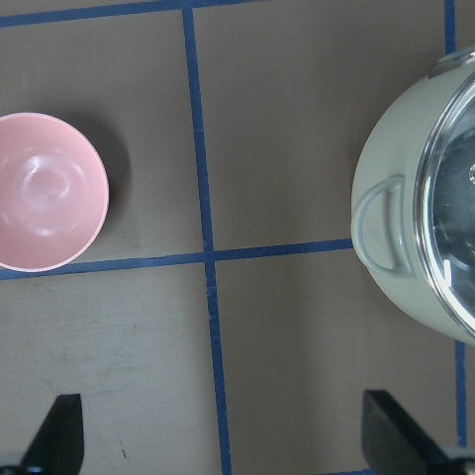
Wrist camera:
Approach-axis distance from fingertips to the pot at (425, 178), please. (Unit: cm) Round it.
15 cm
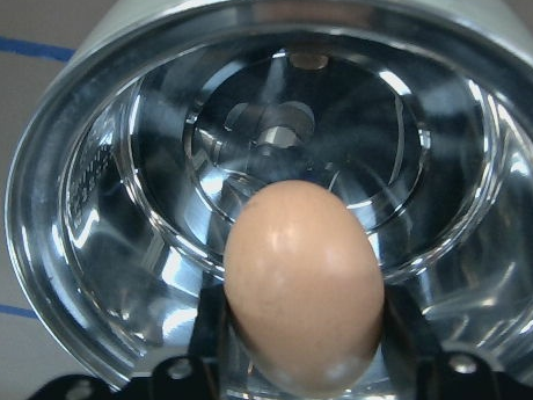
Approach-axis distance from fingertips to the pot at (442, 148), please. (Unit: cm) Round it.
12 cm
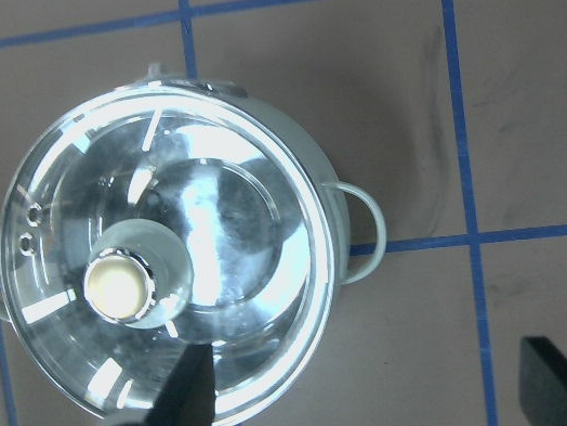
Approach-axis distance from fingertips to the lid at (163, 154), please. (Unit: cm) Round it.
23 cm
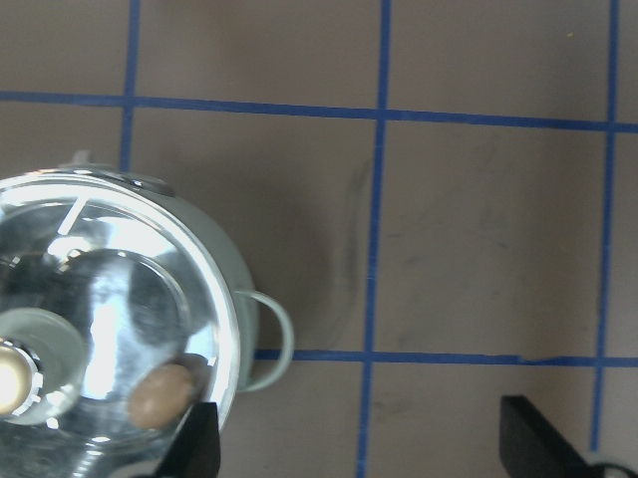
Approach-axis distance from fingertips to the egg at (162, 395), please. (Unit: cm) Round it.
17 cm
